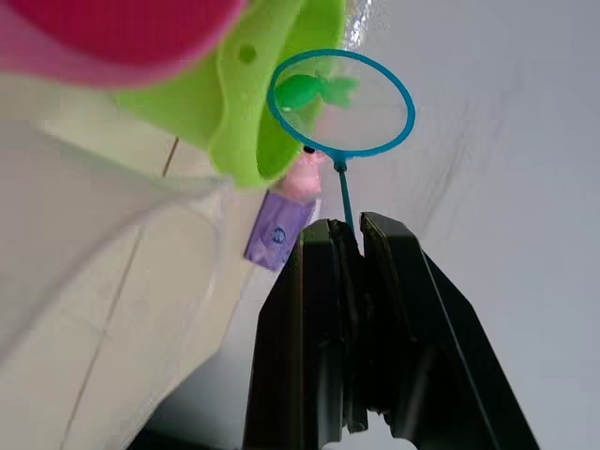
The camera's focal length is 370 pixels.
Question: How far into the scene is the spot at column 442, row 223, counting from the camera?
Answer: approx. 61.0 centimeters

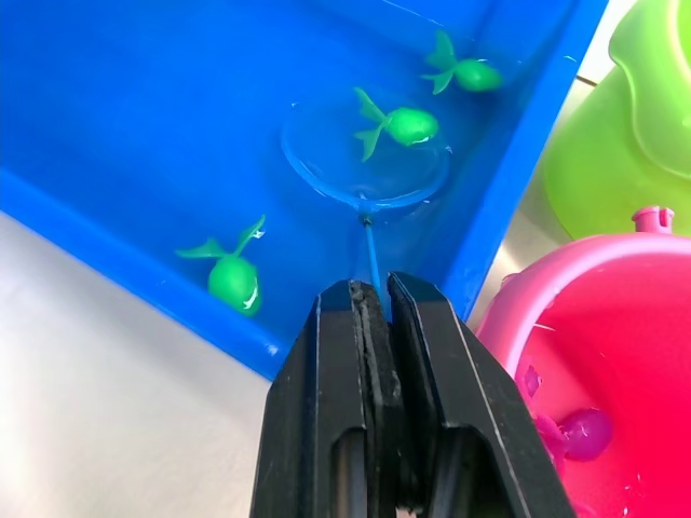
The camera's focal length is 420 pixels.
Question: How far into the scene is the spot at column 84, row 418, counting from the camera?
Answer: approx. 16.3 centimeters

